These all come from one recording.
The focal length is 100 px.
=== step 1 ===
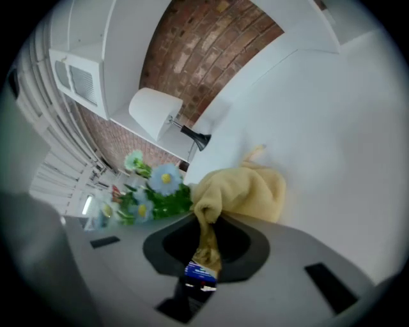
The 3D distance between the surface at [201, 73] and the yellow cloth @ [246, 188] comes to 0.573 metres.
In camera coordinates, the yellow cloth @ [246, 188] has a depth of 0.114 metres.
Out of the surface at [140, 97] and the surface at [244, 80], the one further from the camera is the surface at [244, 80].
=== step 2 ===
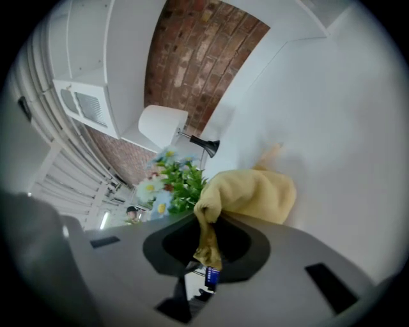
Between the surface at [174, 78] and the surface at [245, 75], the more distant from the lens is the surface at [174, 78].
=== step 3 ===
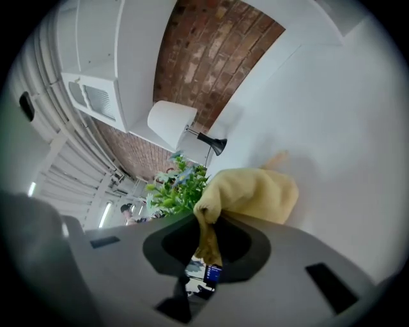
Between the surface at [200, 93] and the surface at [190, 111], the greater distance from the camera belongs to the surface at [200, 93].
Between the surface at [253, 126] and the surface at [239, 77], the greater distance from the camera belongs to the surface at [239, 77].
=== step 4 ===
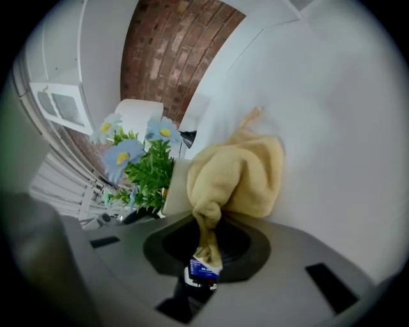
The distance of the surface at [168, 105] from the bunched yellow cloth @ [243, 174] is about 0.652 metres.
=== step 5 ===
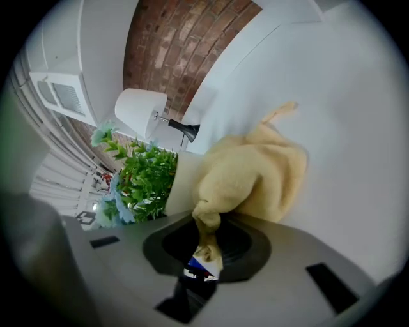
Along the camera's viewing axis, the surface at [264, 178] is 0.100 metres out.
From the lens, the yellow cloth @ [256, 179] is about 0.101 metres away.
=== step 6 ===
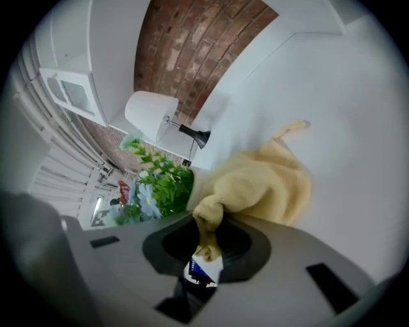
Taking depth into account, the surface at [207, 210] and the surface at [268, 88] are 0.278 metres apart.
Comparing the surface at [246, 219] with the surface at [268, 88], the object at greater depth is the surface at [268, 88].
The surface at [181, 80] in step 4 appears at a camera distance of 0.423 metres.
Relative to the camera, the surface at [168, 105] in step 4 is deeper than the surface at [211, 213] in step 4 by 0.457 metres.
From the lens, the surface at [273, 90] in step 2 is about 0.193 metres away.
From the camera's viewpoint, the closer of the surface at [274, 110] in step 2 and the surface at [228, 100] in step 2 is the surface at [274, 110] in step 2.
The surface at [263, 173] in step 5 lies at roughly 0.100 metres from the camera.
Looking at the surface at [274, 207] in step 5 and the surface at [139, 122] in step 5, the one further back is the surface at [139, 122] in step 5.
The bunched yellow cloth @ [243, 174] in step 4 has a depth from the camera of 0.107 metres.
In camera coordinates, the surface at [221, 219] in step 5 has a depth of 0.085 metres.
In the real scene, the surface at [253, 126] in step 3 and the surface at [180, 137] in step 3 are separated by 0.270 metres, point to point.
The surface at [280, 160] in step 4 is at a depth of 0.100 metres.
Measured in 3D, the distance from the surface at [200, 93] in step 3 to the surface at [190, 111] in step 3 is 0.243 metres.
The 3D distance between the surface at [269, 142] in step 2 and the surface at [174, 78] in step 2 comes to 0.585 metres.
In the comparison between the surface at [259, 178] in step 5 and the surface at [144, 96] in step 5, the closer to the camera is the surface at [259, 178] in step 5.
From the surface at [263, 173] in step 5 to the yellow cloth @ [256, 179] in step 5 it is 0.012 metres.
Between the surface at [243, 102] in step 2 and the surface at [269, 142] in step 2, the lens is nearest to the surface at [269, 142] in step 2.
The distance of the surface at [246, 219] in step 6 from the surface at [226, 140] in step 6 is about 0.227 metres.
